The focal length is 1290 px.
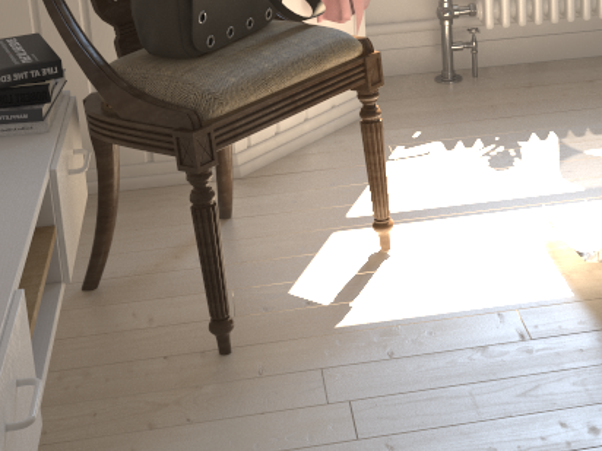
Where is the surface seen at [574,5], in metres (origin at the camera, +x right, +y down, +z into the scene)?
(0.76, -0.61, 3.53)

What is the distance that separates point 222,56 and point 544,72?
1548mm

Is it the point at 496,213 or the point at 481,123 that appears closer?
the point at 496,213

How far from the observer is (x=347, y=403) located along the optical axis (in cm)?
219

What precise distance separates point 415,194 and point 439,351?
0.69 metres

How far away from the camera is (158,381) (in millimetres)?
2314

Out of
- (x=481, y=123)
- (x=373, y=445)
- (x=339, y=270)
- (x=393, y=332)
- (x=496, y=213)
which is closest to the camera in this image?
(x=373, y=445)

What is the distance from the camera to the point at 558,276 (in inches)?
99.1

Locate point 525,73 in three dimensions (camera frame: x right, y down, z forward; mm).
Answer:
(641, -428, 3658)

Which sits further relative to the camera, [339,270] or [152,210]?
[152,210]

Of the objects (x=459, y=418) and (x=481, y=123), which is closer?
(x=459, y=418)

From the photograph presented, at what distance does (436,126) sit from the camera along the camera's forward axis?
3.32 metres

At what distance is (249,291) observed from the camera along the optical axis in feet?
8.48

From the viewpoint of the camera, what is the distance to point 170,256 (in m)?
2.76

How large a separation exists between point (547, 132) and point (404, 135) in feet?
1.19

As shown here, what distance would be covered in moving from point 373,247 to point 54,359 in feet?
2.20

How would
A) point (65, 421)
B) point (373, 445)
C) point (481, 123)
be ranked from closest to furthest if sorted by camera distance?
point (373, 445), point (65, 421), point (481, 123)

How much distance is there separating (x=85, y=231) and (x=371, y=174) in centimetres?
67

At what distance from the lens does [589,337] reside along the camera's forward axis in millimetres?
2299

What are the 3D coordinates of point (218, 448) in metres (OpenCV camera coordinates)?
(-0.12, 0.34, 2.11)

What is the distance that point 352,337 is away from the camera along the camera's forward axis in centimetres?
238

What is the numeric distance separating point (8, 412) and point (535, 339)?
3.52 feet

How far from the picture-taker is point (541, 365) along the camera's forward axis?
2.23 meters
